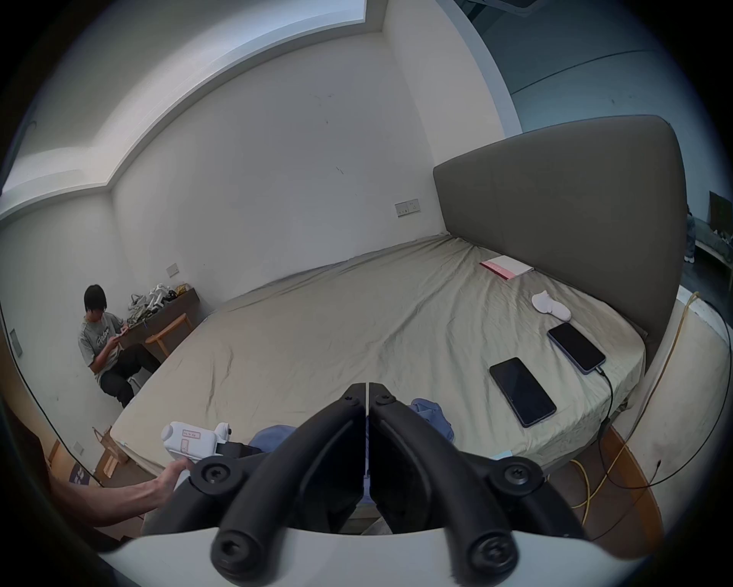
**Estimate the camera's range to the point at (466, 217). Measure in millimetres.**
1120 millimetres.

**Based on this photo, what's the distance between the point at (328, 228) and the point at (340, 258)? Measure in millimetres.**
237 millimetres.

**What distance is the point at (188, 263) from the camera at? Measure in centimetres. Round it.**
153 centimetres.

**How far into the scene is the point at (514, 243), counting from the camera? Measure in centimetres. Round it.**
76 centimetres.

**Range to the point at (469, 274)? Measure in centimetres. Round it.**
82 centimetres.

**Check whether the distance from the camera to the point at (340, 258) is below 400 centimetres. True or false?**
True.

